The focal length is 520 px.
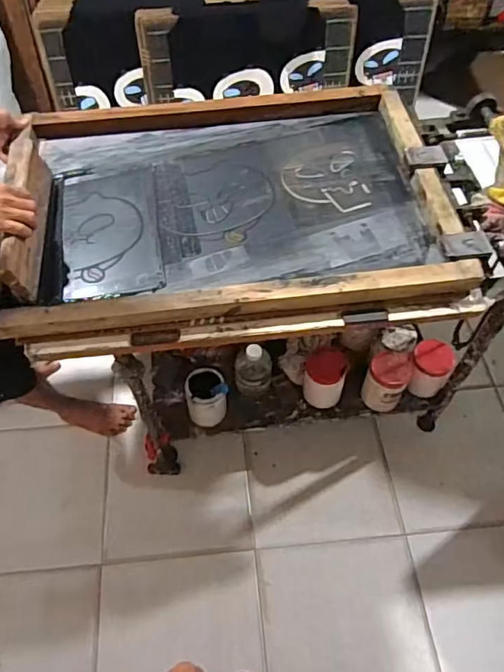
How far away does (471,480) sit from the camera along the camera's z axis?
153.0 centimetres

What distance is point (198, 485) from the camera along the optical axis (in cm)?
150.1

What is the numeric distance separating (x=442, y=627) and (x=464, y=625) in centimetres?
5.7

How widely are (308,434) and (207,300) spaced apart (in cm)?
81.8

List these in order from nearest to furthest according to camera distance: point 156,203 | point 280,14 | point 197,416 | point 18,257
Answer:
1. point 18,257
2. point 156,203
3. point 197,416
4. point 280,14

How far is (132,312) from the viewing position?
0.858 m

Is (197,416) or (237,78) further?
(237,78)

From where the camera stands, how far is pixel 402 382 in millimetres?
1305

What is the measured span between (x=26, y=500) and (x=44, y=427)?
218 mm

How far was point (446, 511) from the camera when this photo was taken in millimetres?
1479

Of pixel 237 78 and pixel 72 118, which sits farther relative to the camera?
pixel 237 78

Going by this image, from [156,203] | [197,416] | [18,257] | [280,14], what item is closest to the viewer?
[18,257]

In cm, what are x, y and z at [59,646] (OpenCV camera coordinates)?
(-46.6, 74.8, 128.4)

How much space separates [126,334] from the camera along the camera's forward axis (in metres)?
0.877

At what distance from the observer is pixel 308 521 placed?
56.38 inches

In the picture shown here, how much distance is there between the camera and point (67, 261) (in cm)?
95.9

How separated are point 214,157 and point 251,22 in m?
1.152

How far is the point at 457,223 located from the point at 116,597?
1.193 metres

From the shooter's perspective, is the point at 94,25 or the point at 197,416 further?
the point at 94,25

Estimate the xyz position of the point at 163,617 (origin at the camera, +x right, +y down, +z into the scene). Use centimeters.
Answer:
(-22.2, 69.9, 132.9)

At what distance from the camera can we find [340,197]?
1.058 meters

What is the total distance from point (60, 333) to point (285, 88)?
163.2 cm

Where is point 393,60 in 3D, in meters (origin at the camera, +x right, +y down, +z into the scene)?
(0.590, -1.148, 2.104)
